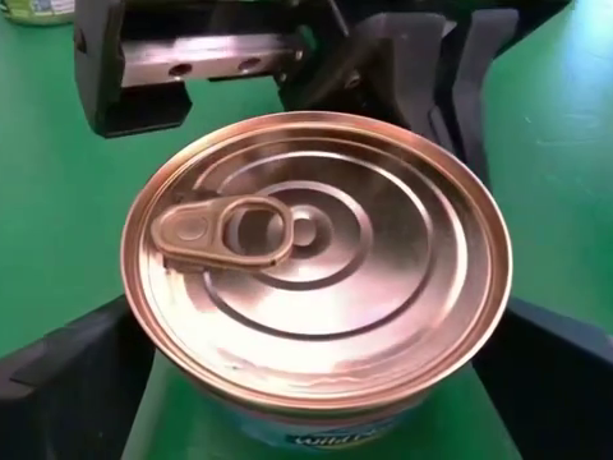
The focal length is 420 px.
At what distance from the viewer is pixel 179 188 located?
0.098m

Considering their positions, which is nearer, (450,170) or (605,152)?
(450,170)

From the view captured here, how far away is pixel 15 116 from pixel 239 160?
0.169 metres

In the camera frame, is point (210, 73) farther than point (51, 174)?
No

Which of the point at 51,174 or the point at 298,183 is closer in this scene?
the point at 298,183

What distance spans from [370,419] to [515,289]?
8.1cm

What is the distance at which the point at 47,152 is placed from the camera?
0.593 feet

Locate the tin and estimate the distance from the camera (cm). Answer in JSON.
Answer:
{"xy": [316, 261], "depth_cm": 8.9}

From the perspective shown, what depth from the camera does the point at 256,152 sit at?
4.13 inches

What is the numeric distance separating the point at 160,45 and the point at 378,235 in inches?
2.99

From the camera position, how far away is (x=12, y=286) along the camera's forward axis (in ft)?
0.433

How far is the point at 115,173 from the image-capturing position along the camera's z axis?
17.1cm

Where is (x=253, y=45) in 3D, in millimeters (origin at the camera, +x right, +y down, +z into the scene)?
(-16, -54, 120)

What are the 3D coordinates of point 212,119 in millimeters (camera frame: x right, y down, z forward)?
(-46, -53, 198)

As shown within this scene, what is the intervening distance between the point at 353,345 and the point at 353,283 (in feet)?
0.044

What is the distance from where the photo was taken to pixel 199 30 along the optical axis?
11.3 cm

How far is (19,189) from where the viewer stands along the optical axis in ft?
0.538

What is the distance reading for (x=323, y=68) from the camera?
0.124 m
